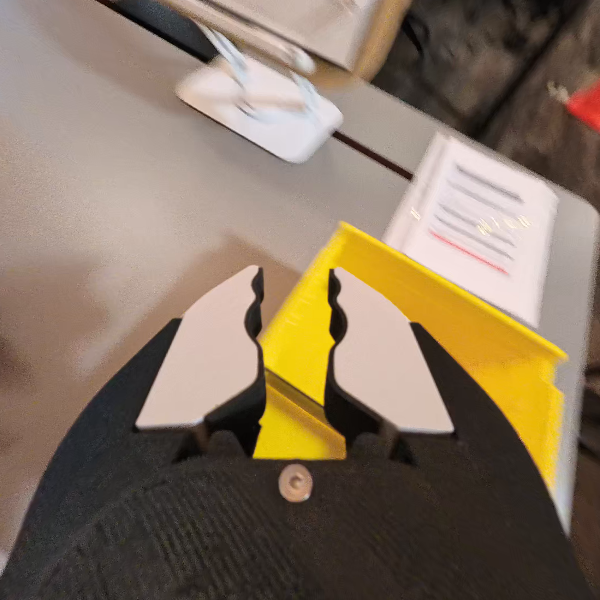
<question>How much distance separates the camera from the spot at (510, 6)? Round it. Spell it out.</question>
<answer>ninety-seven inches</answer>
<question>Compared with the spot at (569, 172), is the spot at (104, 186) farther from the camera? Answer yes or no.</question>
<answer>no</answer>
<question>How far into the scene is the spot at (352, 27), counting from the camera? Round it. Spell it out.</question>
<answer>ten inches</answer>
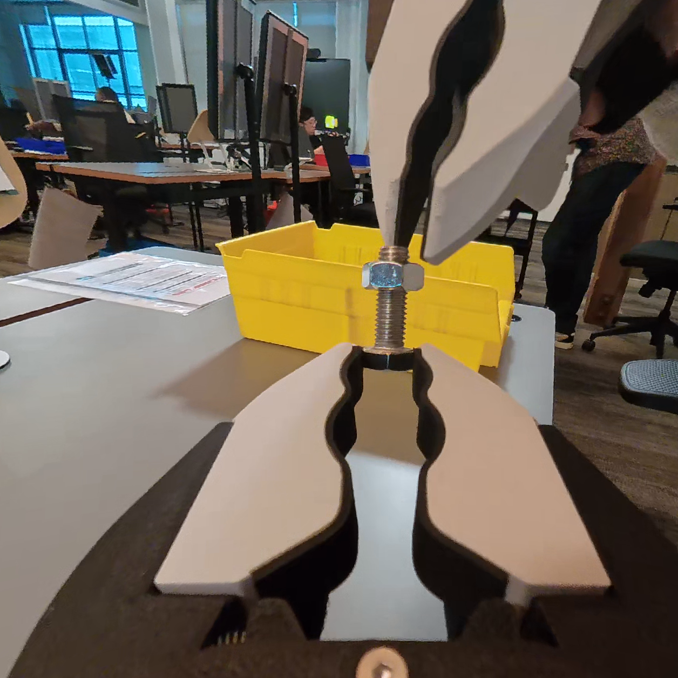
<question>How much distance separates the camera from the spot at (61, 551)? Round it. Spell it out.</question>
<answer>ten inches</answer>
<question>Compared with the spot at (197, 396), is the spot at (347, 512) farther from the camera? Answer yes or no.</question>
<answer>no</answer>
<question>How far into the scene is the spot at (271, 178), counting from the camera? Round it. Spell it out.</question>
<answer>one hundred twenty-two inches</answer>
